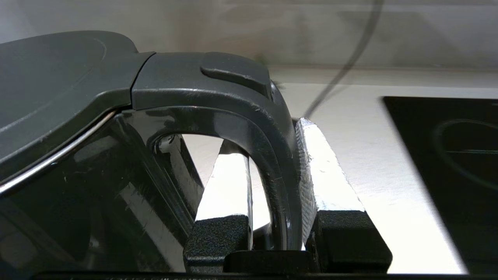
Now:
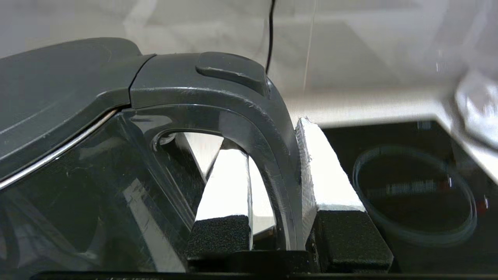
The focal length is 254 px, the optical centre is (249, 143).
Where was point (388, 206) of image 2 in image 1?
[468, 164]
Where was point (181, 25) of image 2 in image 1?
out of view
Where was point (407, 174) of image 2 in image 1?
[486, 142]
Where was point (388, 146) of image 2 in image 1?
[466, 120]
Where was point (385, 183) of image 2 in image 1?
[465, 147]
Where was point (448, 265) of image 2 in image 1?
out of view
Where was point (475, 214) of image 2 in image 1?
out of view
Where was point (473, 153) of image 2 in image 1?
out of view
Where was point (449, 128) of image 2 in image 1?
out of view
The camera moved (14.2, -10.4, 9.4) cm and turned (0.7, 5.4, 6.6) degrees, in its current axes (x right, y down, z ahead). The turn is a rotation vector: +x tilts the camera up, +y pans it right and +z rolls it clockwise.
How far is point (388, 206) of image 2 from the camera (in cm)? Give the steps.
Match in image 1: (468, 164)
Lens distortion: small
With the camera's turn undone = (468, 164) rotated by (-0.7, -5.4, -6.6) degrees = (430, 143)
Parallax in y = 143 − 206 = -63 px
Pixels from centre = 143 − 143 = 0 px
Depth = (focal length × move down − pixels from centre × move ahead) ÷ parallax = (254 × (-10.4) − 0 × 9.4) ÷ (-63) = (-2641.6 − 0) ÷ (-63) = -2641.6 ÷ (-63) = 41.9 cm
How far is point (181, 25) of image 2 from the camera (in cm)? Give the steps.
Match in image 1: out of view, so can't triangulate
Estimated depth ≈ 45.1 cm
